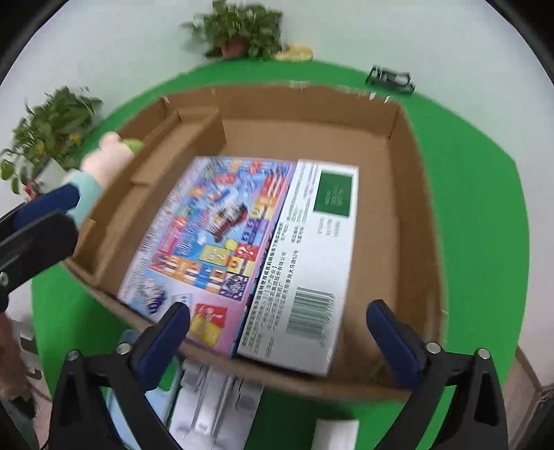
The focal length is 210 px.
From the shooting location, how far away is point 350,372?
14.0 cm

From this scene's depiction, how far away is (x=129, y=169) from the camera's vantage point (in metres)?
0.197

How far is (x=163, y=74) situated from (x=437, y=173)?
3.880ft

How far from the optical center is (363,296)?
0.171m

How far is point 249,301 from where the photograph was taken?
0.140 m

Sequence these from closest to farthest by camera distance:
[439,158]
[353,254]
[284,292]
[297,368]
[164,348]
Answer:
[164,348] < [297,368] < [284,292] < [353,254] < [439,158]

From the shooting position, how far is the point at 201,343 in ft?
0.414

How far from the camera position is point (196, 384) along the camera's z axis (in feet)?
0.457

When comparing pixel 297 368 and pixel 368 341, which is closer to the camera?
pixel 297 368

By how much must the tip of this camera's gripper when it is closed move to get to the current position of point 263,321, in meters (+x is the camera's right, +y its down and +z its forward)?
(-0.011, 0.015, 0.003)

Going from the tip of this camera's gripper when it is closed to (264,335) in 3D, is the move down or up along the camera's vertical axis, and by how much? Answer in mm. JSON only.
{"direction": "down", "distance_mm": 24}

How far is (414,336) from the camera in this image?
0.225 feet

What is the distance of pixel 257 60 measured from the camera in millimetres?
722

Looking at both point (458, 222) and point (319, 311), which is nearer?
point (319, 311)

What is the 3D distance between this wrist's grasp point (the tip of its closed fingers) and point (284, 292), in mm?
13

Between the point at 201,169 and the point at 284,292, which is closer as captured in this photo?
the point at 284,292

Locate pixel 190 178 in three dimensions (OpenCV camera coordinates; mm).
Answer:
(-92, -66, 207)

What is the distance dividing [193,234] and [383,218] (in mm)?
191

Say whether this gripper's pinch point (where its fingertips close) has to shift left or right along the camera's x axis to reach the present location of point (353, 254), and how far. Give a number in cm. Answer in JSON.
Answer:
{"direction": "right", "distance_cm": 7.0}

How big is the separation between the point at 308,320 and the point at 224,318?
56 mm

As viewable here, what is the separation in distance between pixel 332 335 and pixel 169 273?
0.131m

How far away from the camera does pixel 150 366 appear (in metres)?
0.058

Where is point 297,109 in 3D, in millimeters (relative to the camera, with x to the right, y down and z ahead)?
(31, -212, 298)

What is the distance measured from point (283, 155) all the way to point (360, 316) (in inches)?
8.73

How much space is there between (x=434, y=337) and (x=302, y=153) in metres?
0.262

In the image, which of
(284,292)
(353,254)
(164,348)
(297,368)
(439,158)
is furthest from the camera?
(439,158)

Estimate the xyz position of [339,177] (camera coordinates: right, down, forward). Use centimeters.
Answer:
(5.8, -5.9, 18.7)
